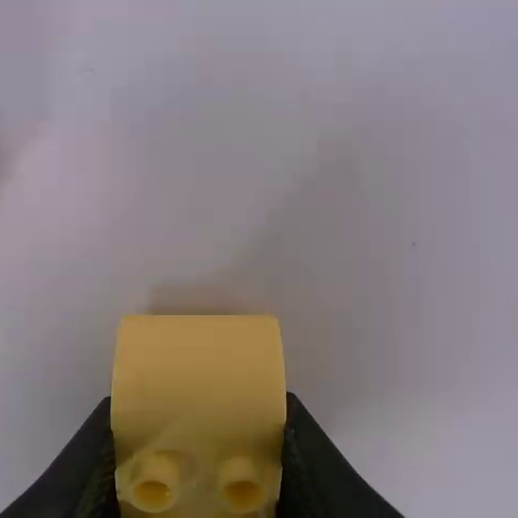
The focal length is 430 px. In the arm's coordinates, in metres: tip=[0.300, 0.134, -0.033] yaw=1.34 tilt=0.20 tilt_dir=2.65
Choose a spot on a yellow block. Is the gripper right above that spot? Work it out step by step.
Yellow block: at (200, 380)
Spot straight below the gripper: (200, 419)
Error right in the image ≈ 0.000 m
Error up in the image ≈ 0.018 m
Image right, in the arm's axes = (cos(yaw), sin(yaw)) = (cos(1.34), sin(1.34)) = (0.229, 0.973)
Image up, in the arm's axes = (-sin(yaw), cos(yaw)) = (-0.973, 0.229)
Move = error right × image right + error up × image up = 0.000 × (0.229, 0.973) + 0.018 × (-0.973, 0.229) = (-0.018, 0.004) m
New position = tip + move = (0.300, 0.134) + (-0.018, 0.004) = (0.282, 0.138) m
Distance to move = √((-0.018)² + 0.004²) = 0.018 m
Lined up (within 0.02 m)? 0.018 < 0.02, so yes
